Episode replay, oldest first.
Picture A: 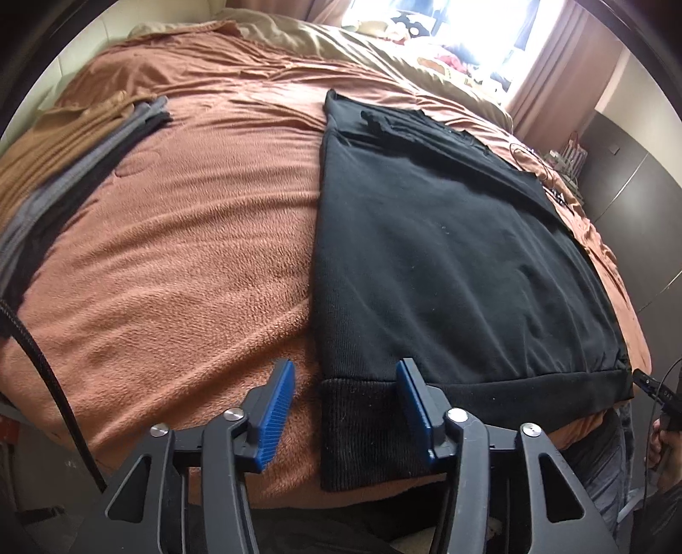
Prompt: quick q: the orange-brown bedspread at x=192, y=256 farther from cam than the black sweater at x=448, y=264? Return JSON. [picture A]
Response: {"value": false}

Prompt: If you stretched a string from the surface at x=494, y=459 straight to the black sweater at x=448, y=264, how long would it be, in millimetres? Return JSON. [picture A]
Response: {"value_mm": 162}

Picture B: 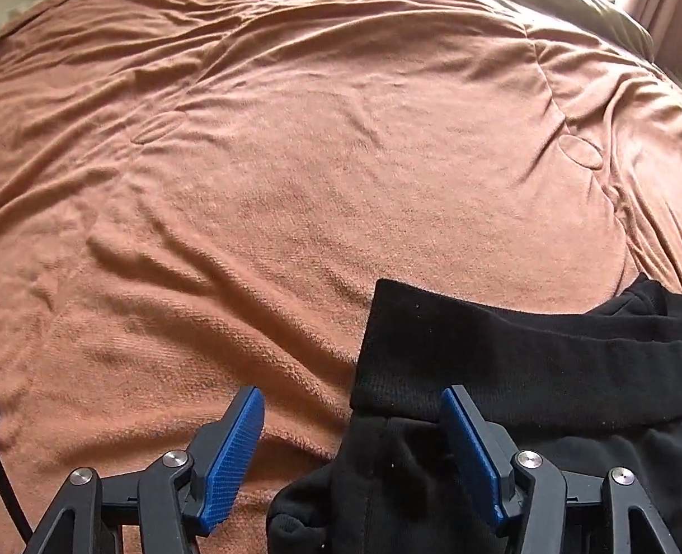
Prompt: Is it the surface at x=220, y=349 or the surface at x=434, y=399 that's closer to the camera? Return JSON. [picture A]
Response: {"value": "surface at x=434, y=399"}

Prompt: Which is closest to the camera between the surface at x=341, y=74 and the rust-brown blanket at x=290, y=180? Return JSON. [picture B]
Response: {"value": "rust-brown blanket at x=290, y=180"}

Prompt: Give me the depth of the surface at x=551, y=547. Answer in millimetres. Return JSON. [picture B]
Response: {"value_mm": 40}

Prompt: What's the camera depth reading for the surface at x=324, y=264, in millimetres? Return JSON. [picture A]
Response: {"value_mm": 158}

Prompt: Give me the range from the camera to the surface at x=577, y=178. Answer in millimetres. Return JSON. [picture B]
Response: {"value_mm": 242}

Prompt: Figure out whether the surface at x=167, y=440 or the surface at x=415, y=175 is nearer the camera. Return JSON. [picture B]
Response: {"value": "surface at x=167, y=440"}

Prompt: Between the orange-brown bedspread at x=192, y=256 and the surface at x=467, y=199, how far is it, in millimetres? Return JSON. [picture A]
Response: {"value_mm": 309}

